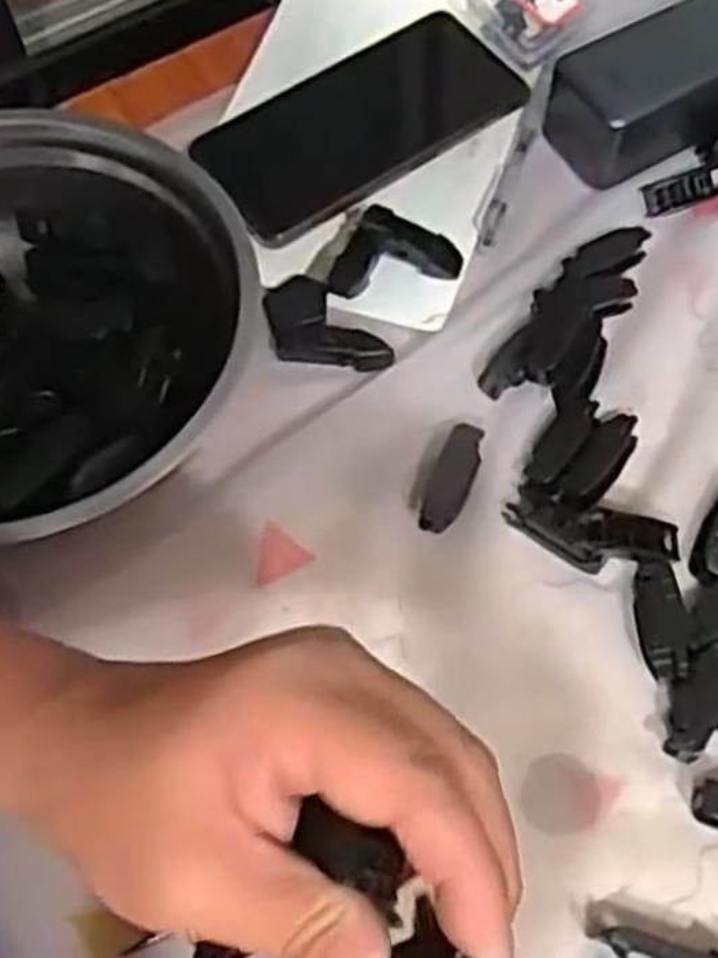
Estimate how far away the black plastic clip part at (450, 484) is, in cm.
44.9
